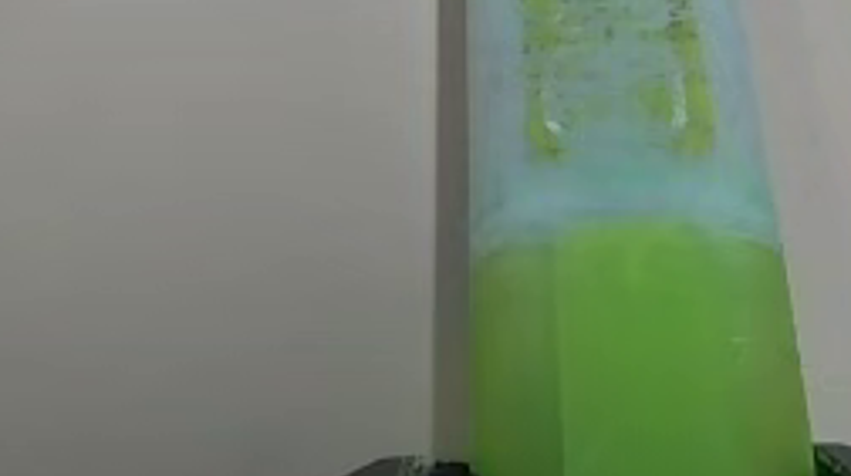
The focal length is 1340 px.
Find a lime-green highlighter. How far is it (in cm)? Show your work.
Location: (626, 315)
Edges: (465, 236), (774, 203)
Apparent size = sqrt((774 - 465)^2 + (236 - 203)^2) = 311 px
Physical size ≈ 2.3 cm
Depth = focal length * physical size / apparent size = 1340 * 2.3 / 311 = 9.9 cm
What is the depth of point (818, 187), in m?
0.128
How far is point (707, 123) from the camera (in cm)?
10.3
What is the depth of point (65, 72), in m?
0.128
